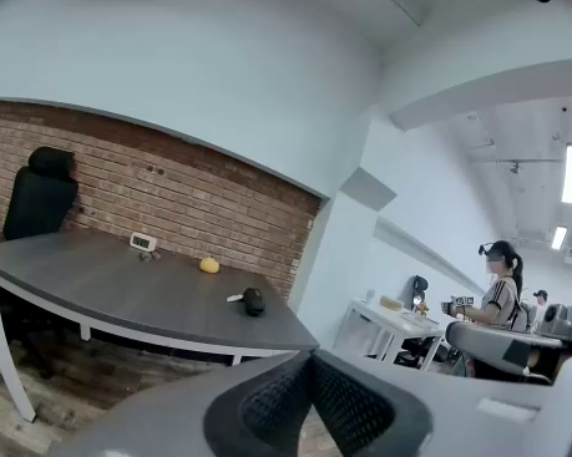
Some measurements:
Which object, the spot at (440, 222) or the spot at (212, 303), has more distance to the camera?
the spot at (440, 222)
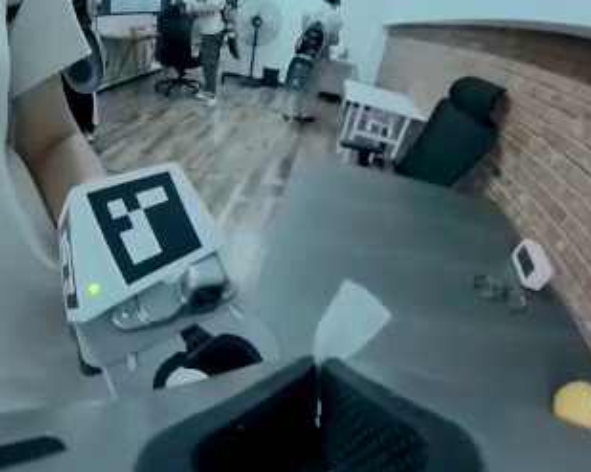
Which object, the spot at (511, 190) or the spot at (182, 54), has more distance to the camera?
the spot at (182, 54)
